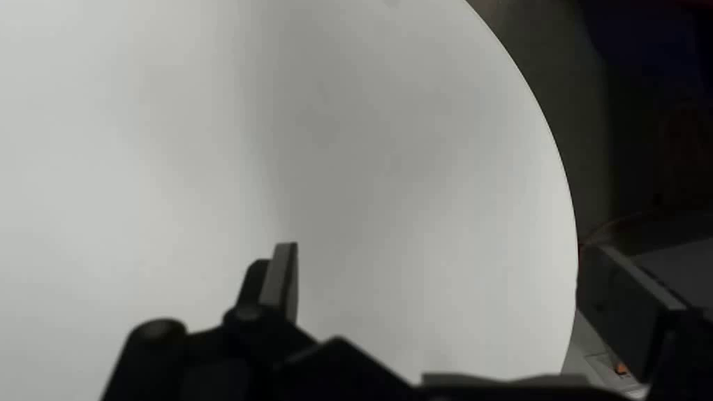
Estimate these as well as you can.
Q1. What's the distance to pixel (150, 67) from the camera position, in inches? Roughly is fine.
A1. 17

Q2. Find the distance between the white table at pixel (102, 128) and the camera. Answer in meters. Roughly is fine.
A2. 0.45

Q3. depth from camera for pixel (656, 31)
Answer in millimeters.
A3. 988

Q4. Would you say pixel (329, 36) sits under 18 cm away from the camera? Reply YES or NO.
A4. NO.

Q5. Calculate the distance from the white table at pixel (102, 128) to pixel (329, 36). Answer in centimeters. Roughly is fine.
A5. 22

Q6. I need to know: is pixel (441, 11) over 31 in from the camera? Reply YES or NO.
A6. NO.

